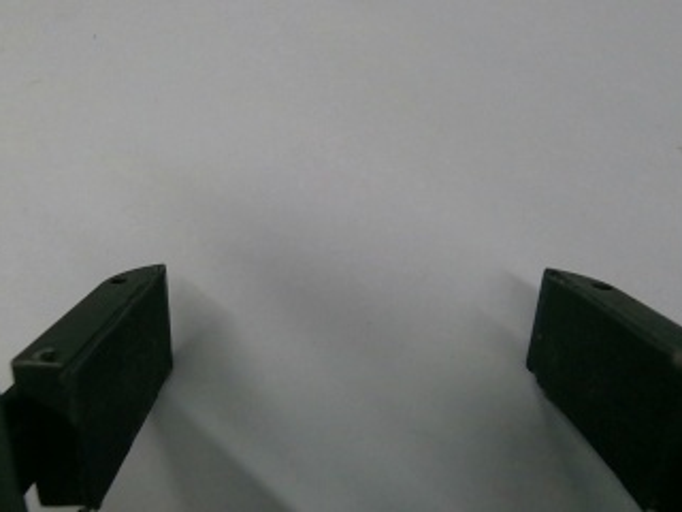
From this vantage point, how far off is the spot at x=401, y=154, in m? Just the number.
0.130

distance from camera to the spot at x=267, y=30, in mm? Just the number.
154

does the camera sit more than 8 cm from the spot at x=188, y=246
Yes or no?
Yes

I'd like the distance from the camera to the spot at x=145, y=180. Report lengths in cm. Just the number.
12.1

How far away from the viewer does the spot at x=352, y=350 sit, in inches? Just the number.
4.0

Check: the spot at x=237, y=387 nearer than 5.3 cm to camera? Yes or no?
No

